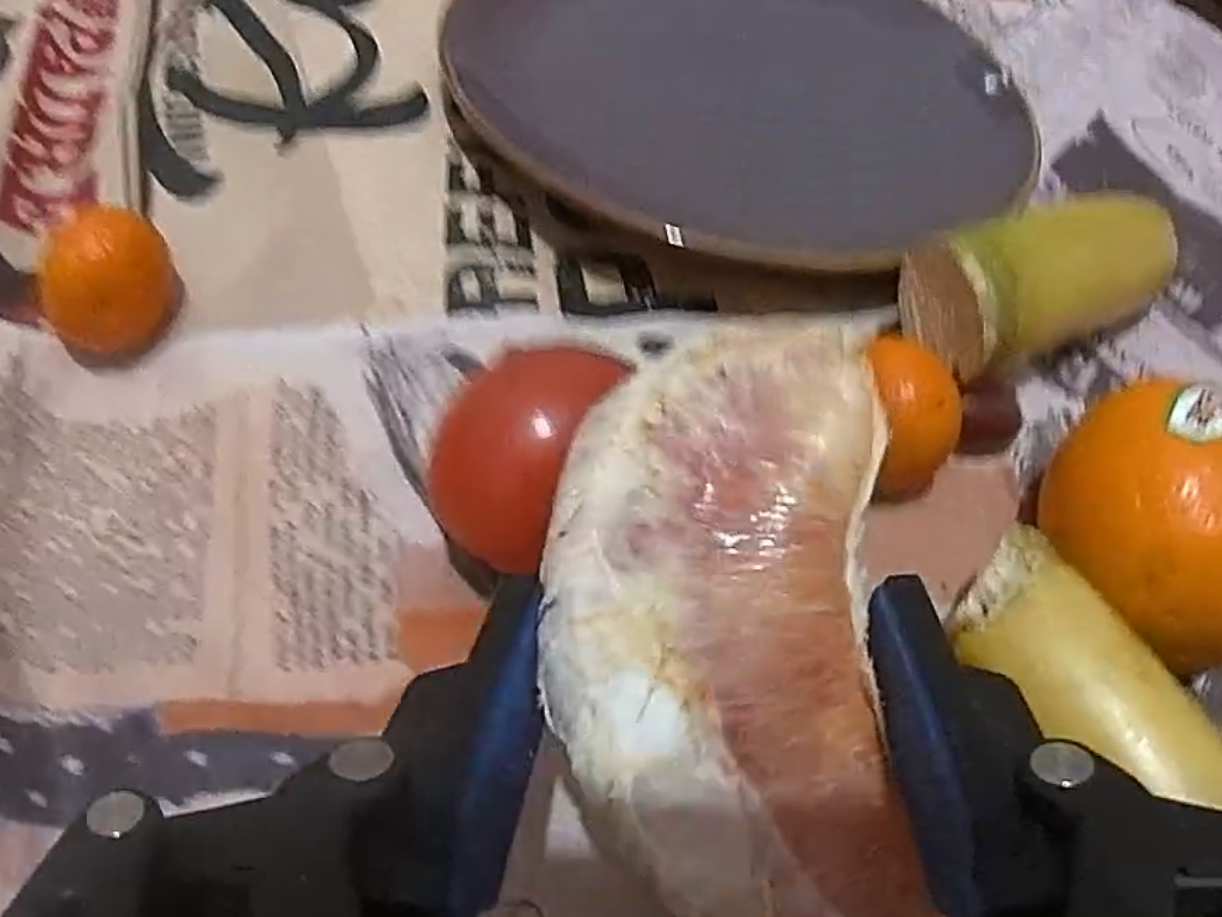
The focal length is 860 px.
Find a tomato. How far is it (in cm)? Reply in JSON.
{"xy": [507, 426], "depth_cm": 14.3}
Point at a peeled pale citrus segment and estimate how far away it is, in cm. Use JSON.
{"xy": [711, 704], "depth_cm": 9.5}
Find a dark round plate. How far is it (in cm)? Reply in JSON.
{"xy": [726, 91], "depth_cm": 27.0}
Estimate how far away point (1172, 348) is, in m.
0.248
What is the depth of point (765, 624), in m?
0.103
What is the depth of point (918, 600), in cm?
10.6
